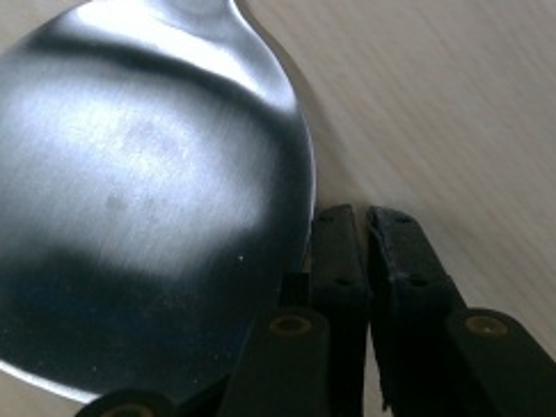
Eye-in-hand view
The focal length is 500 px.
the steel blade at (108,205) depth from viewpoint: 9.8 centimetres
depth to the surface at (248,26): 9.6 centimetres
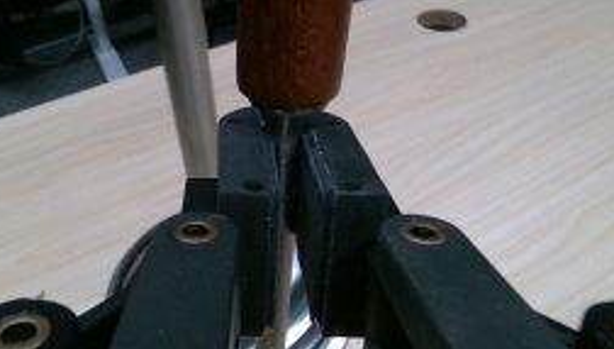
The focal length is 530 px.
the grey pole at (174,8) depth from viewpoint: 18.7 centimetres
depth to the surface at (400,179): 39.1 centimetres
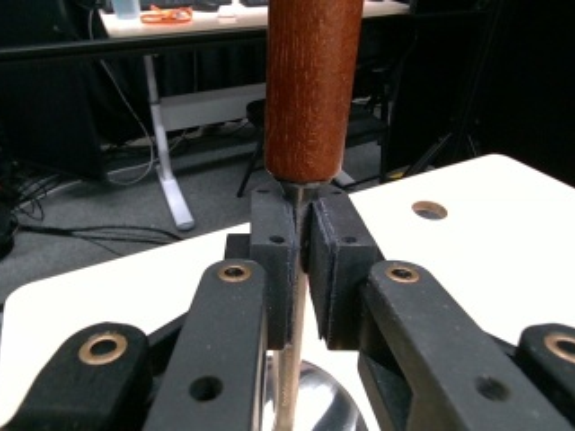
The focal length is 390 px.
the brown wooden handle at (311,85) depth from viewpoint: 8.8 centimetres
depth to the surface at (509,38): 146.7 centimetres
